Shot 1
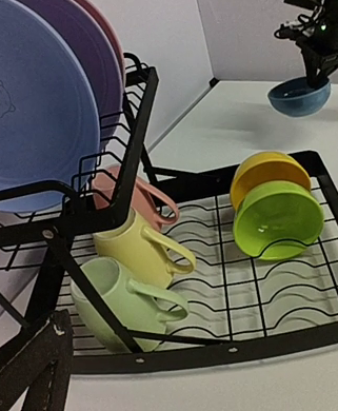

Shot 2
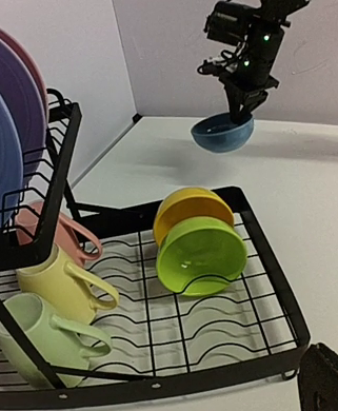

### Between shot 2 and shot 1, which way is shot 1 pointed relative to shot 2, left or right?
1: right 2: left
2

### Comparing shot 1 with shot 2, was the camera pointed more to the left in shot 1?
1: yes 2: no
1

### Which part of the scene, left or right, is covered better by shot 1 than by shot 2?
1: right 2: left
2

